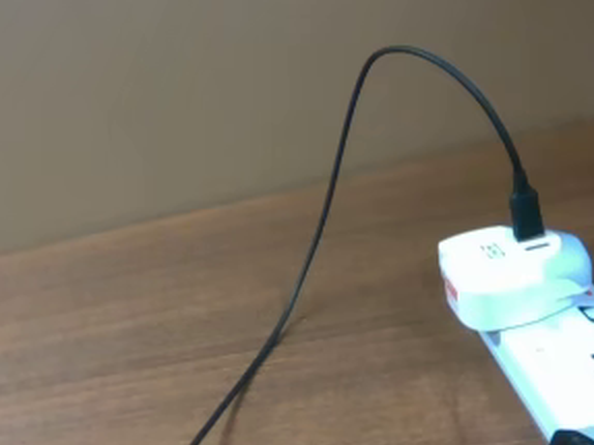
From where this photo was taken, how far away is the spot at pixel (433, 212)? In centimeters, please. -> 53.3
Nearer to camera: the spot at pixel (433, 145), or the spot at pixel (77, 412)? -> spot at pixel (77, 412)
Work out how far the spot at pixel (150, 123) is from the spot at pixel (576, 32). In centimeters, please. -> 37.5
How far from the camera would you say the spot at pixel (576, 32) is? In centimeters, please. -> 59.6
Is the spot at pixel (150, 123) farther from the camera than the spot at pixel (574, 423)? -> Yes
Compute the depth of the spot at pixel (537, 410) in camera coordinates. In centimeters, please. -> 32.6
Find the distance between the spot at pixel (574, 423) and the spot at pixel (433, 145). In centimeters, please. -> 37.0
